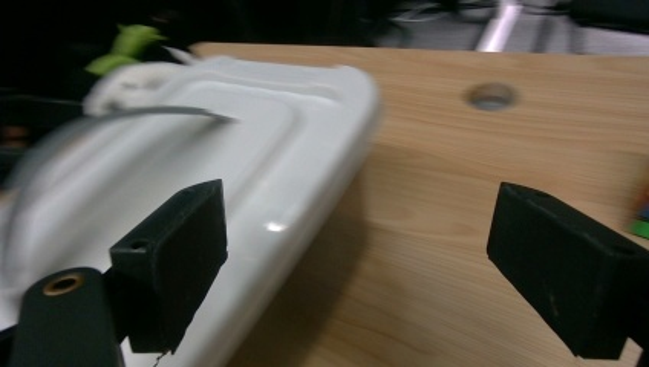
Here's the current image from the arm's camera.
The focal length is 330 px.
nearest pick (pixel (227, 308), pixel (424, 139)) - pixel (227, 308)
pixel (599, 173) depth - 10 inches
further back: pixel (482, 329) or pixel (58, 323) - pixel (482, 329)
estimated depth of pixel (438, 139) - 12 inches
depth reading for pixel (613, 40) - 51 inches
